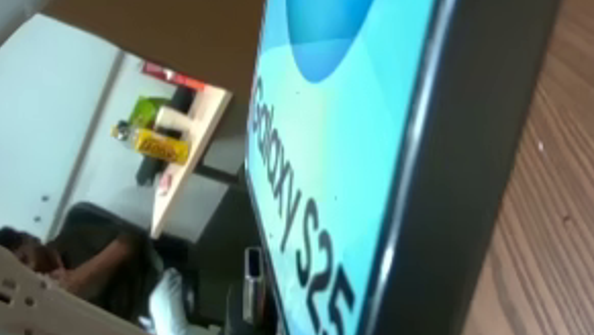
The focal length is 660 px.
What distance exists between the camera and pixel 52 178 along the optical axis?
295.4cm

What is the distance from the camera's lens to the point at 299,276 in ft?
0.22

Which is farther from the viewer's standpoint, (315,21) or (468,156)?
(315,21)

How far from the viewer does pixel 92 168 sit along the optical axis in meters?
2.94

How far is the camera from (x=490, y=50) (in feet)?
0.14

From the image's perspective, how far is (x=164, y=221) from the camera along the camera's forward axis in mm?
2410

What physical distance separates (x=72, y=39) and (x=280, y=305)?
278.6 cm

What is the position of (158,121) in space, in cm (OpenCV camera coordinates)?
(-51.7, -17.0, 241.1)

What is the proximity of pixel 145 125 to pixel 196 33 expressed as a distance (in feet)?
5.42

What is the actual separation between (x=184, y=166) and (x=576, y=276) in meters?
1.97

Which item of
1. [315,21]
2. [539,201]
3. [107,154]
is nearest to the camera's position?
[315,21]

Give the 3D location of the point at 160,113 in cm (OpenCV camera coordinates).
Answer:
(-51.4, -20.2, 243.1)

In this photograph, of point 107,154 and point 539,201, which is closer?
point 539,201

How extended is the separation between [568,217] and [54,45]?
2.55 m

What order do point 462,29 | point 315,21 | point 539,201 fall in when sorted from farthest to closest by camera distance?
point 539,201
point 315,21
point 462,29

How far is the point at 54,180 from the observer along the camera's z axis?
9.715 ft

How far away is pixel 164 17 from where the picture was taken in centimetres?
83.5

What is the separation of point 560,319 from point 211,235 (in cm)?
272.8

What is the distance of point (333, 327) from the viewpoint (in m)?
0.06

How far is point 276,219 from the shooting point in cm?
8.3

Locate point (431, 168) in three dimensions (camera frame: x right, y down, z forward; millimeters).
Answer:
(9, 0, 45)

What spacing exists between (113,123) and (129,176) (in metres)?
0.27

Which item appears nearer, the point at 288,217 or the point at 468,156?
the point at 468,156
